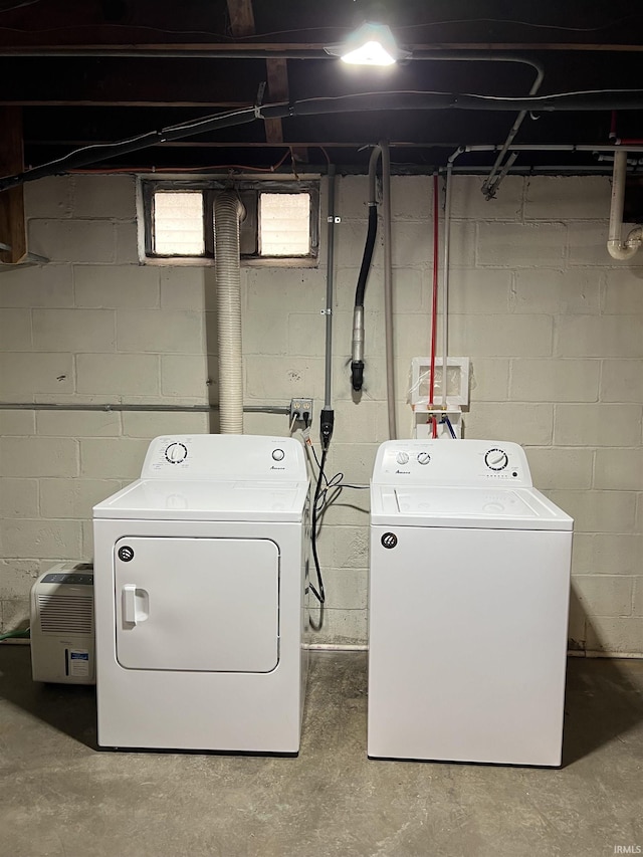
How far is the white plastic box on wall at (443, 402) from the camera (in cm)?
271.9
